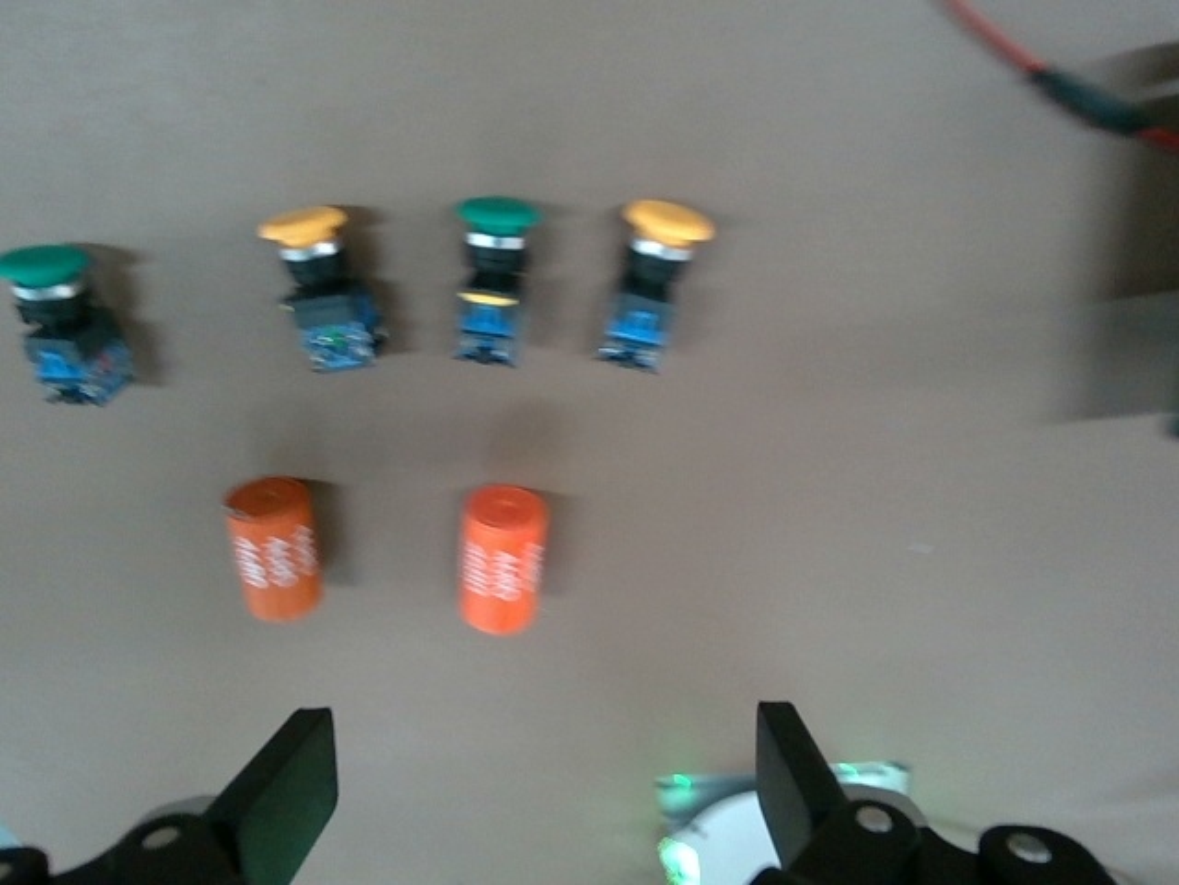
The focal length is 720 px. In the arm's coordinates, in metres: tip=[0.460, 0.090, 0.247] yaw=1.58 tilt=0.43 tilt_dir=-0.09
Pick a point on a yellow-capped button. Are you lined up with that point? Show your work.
Yellow-capped button: pixel (673, 225)
Going straight down, the gripper lands at: (595, 328)
Gap right in the picture: about 0.039 m
Gap up in the picture: about 0.063 m
Picture right, in the arm's axes = (cos(yaw), sin(yaw)) = (cos(1.58), sin(1.58)) = (-0.009, 1.000)
Picture up, in the arm's axes = (-sin(yaw), cos(yaw)) = (-1.000, -0.009)
Move = gap right * picture right + gap up * picture up = 0.039 * (-0.009, 1.000) + 0.063 * (-1.000, -0.009) = (-0.063, 0.038) m
Goal = tip + move = (0.460, 0.090) + (-0.063, 0.038) = (0.397, 0.128) m
Distance to move = sqrt((-0.063)^2 + 0.038^2) = 0.074 m
Lined up (within 0.02 m)? 0.074 >= 0.02, so no
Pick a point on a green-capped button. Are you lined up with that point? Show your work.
Green-capped button: pixel (498, 216)
Going straight down, the gripper lands at: (595, 328)
Gap right in the picture: about -0.043 m
Gap up in the picture: about 0.066 m
Picture right, in the arm's axes = (cos(yaw), sin(yaw)) = (cos(1.58), sin(1.58)) = (-0.009, 1.000)
Picture up, in the arm's axes = (-sin(yaw), cos(yaw)) = (-1.000, -0.009)
Move = gap right * picture right + gap up * picture up = -0.043 * (-0.009, 1.000) + 0.066 * (-1.000, -0.009) = (-0.066, -0.044) m
Goal = tip + move = (0.460, 0.090) + (-0.066, -0.044) = (0.394, 0.046) m
Distance to move = sqrt((-0.066)^2 + (-0.044)^2) = 0.079 m
Lined up (within 0.02 m)? 0.079 >= 0.02, so no
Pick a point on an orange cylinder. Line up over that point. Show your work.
Orange cylinder: pixel (268, 511)
Going straight down, the gripper lands at: (595, 328)
Gap right in the picture: about -0.192 m
Gap up in the picture: about -0.098 m
Picture right, in the arm's axes = (cos(yaw), sin(yaw)) = (cos(1.58), sin(1.58)) = (-0.009, 1.000)
Picture up, in the arm's axes = (-sin(yaw), cos(yaw)) = (-1.000, -0.009)
Move = gap right * picture right + gap up * picture up = -0.192 * (-0.009, 1.000) + (-0.098) * (-1.000, -0.009) = (0.100, -0.191) m
Goal = tip + move = (0.460, 0.090) + (0.100, -0.191) = (0.560, -0.101) m
Distance to move = sqrt(0.100^2 + (-0.191)^2) = 0.216 m
Lined up before the move (within 0.02 m)? 0.216 >= 0.02, so no
